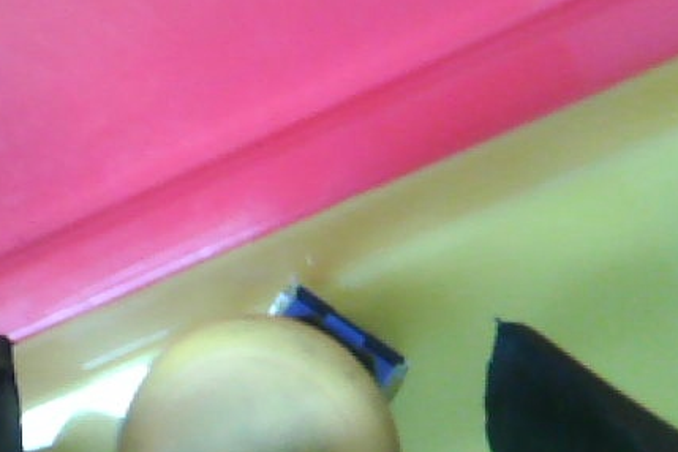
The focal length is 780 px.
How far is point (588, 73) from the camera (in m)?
0.14
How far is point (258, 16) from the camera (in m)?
0.19
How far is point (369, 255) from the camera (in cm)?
17.5
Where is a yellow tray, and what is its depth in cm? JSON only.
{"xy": [571, 228], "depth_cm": 17.0}
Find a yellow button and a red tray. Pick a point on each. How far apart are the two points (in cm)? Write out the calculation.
Yellow button: at (259, 441), depth ≈ 10.1 cm
Red tray: at (144, 21), depth ≈ 19.5 cm
Offset across the image ≈ 7.8 cm
Depth offset = 19.5 - 10.1 = 9.4 cm
Total distance = √(offset across the image² + depth offset²) = √(7.8² + 9.4²) = 12.2 cm
